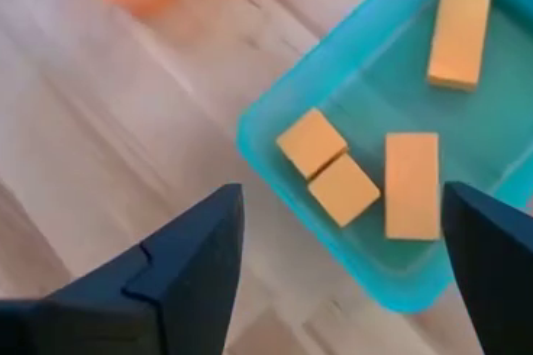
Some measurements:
(1) To be horizontally centred in the wrist-camera photo, does the orange block at (412, 148) need to move right or left?
Solution: Left
(2) Is the plain wood block at (343, 190) more than 58 millimeters in width? True or false?
Solution: False
(3) The orange block at (412, 148) needs to end up where the plain wood block at (343, 190) is; how far left/right, up/down and forward/back should it go by the camera's axes? No need to be exact.
Solution: 41 millimeters to the left, then 23 millimeters down, then 13 millimeters back
